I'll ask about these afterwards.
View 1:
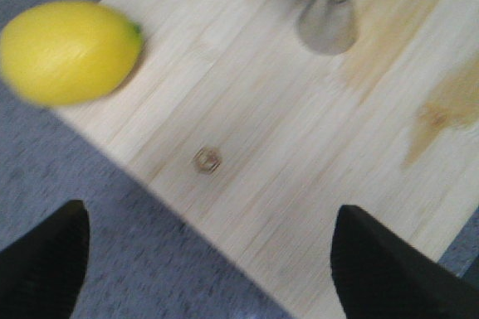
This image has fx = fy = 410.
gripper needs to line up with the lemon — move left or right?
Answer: left
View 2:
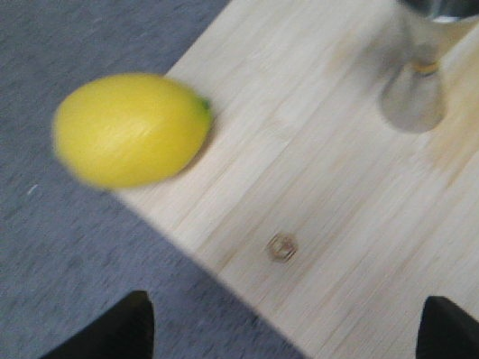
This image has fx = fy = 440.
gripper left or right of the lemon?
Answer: right
